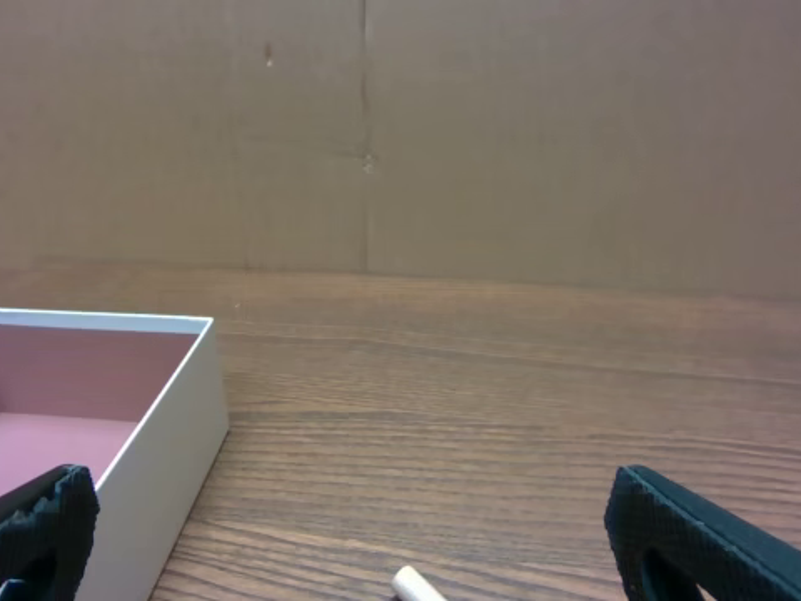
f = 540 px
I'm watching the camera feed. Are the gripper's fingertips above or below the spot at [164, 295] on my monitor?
below
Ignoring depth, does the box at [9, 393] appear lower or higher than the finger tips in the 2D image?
higher
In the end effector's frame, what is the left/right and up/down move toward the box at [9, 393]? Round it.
left 25 centimeters, then down 16 centimeters
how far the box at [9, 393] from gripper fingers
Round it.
approx. 40 centimeters
